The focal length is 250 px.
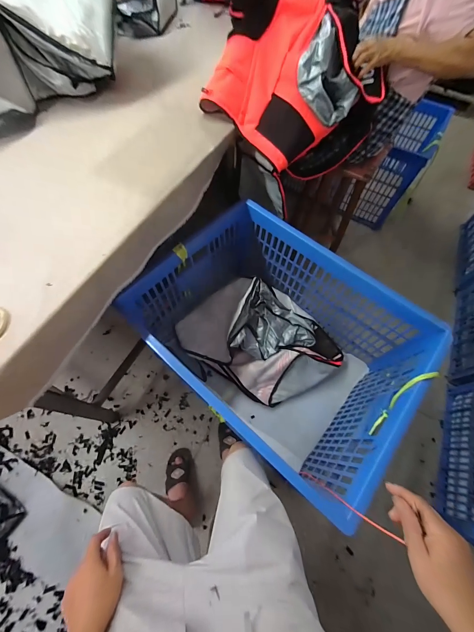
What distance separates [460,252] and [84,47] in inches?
81.29

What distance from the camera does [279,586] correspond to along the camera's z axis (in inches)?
16.23

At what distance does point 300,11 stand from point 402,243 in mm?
1369

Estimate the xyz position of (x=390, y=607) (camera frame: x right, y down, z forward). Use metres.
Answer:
(0.519, 0.982, 0.842)

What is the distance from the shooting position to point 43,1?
696 mm

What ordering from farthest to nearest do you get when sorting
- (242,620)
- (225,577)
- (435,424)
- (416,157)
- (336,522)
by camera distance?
(416,157), (435,424), (336,522), (225,577), (242,620)

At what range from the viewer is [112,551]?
18.17 inches

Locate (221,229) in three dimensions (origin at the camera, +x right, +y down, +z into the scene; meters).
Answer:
(-0.059, -0.326, 0.940)

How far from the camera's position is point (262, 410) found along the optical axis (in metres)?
1.029

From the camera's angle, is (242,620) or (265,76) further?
(265,76)

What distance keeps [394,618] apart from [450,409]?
797 mm

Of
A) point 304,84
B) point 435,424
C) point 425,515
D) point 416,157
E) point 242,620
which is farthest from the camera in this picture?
point 416,157

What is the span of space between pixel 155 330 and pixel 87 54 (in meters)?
0.875

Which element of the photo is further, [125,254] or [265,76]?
[265,76]

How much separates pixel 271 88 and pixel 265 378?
1007 mm

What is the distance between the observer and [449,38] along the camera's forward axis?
660mm

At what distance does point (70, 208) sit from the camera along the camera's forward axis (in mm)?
639

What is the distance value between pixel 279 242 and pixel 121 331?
895 mm

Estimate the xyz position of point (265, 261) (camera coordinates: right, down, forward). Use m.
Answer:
(0.123, -0.236, 1.080)

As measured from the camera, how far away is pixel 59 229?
0.607 metres

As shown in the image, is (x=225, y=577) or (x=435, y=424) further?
(x=435, y=424)

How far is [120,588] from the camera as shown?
0.427m

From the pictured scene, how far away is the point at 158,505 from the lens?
1.935 ft
